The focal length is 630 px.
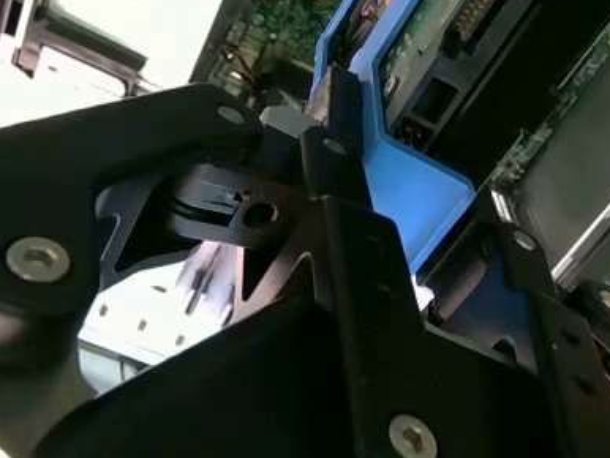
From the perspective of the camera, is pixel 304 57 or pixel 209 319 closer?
pixel 304 57

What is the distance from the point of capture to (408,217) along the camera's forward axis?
0.134 m

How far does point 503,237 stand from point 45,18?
27.4 cm

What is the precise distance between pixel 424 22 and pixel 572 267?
257 millimetres

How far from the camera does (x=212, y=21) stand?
12.05 inches

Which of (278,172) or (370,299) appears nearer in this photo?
(370,299)

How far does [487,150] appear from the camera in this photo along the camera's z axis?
13.6 centimetres

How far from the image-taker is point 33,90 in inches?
12.70

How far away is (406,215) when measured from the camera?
0.438 ft

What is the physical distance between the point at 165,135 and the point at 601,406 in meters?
0.073

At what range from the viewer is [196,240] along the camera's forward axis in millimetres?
107

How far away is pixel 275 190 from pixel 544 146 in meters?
0.423

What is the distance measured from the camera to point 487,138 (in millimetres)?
135

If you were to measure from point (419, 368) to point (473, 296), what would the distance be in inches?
1.96

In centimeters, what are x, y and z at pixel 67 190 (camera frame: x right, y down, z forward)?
(-2.9, -0.5, 8.0)

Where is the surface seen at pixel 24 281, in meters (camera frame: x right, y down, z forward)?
(-0.029, 0.005, 0.068)

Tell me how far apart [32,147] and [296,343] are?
1.67 inches

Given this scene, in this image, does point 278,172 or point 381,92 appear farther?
point 381,92

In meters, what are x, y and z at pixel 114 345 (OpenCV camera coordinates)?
(-0.193, 0.117, 0.662)

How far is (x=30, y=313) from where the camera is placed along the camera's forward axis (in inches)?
2.59

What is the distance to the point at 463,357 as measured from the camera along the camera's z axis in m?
0.087

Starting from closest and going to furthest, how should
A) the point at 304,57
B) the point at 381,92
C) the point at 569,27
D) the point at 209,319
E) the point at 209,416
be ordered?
1. the point at 209,416
2. the point at 569,27
3. the point at 381,92
4. the point at 304,57
5. the point at 209,319

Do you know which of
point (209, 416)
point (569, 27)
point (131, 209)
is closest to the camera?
point (209, 416)
